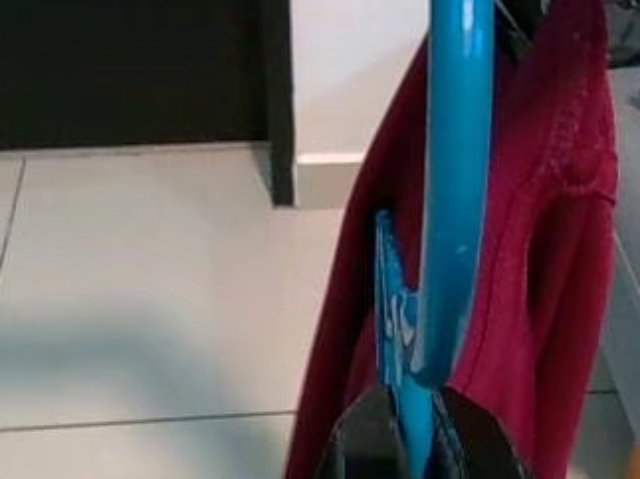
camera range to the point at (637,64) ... 871 mm
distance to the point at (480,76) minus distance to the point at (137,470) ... -897 mm
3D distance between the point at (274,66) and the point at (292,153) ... 150 mm
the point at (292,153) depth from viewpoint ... 1192 mm
